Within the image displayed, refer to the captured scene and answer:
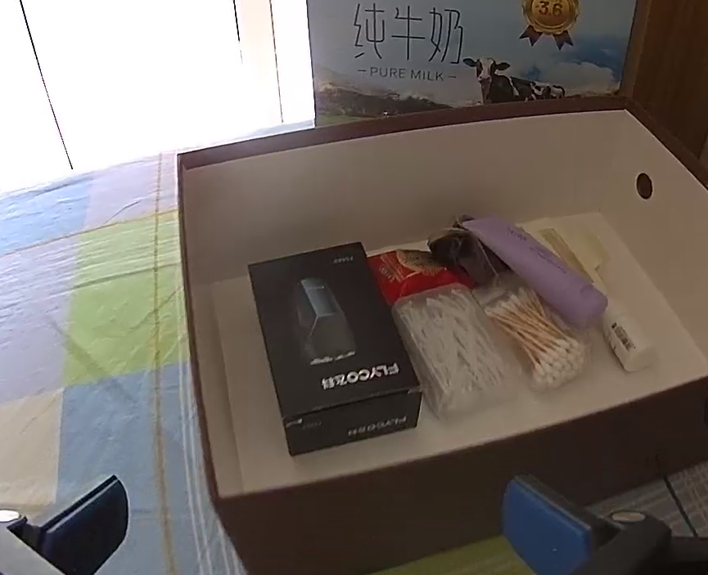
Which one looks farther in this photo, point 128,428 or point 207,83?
point 207,83

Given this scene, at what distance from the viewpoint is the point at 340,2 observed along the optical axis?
0.47 meters

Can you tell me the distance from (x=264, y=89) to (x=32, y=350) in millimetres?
1405

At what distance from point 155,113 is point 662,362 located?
5.150 ft

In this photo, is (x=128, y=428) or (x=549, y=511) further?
(x=128, y=428)

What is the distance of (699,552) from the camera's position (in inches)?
3.29

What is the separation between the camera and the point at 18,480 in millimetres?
337

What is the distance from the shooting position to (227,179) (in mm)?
397

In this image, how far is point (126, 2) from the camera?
1.39 m

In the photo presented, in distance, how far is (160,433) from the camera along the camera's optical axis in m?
0.37

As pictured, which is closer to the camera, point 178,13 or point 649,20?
point 649,20

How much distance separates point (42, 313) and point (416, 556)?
13.29 inches

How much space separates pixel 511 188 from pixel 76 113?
1.46m

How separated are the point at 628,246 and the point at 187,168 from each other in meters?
0.36

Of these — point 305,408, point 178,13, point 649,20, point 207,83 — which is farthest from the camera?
point 207,83

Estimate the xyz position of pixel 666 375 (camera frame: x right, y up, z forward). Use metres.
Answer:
(0.222, -0.058, 0.388)

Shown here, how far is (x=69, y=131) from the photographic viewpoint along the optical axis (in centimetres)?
156.1

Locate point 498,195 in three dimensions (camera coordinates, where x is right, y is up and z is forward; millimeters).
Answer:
(113, 74, 469)

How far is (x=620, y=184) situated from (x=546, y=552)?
1.392 feet

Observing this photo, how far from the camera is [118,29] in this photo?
1.43 m

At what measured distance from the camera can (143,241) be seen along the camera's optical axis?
50.0 centimetres

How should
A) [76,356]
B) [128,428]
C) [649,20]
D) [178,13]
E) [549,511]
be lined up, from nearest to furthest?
1. [549,511]
2. [128,428]
3. [76,356]
4. [649,20]
5. [178,13]

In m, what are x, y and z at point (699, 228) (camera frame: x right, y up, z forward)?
(0.245, 0.046, 0.383)
